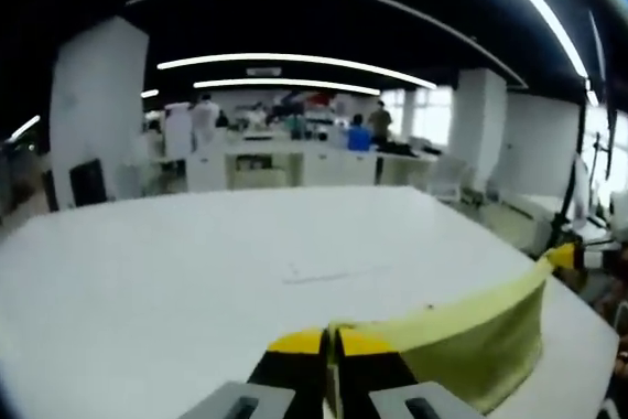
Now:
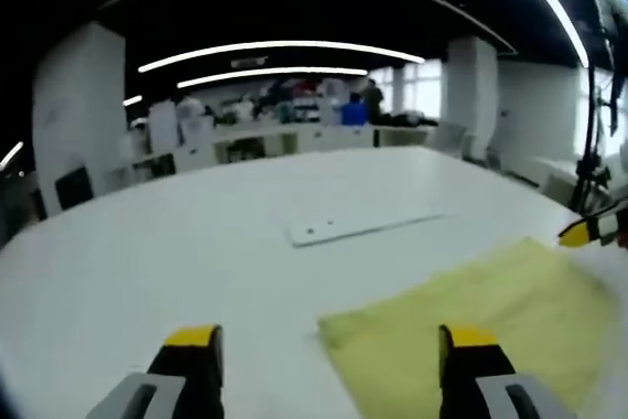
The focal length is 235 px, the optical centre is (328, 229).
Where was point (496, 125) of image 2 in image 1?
[499, 159]
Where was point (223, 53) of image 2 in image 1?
[240, 60]
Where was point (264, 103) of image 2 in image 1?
[277, 113]
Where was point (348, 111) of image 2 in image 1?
[354, 136]
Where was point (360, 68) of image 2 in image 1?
[373, 88]
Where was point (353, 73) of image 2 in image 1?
[365, 92]
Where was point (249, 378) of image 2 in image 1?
[248, 362]
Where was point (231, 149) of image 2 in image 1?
[241, 158]
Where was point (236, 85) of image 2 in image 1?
[251, 90]
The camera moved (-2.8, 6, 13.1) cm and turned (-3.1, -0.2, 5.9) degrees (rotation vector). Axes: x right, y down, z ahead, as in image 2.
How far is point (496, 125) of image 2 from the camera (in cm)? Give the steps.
Same point in image 1: (499, 159)
Lens distortion: too large to triangulate
Estimated depth ≈ 315.3 cm
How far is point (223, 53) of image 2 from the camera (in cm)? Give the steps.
Same point in image 1: (240, 60)
Lens distortion: too large to triangulate
Estimated depth ≈ 378.2 cm
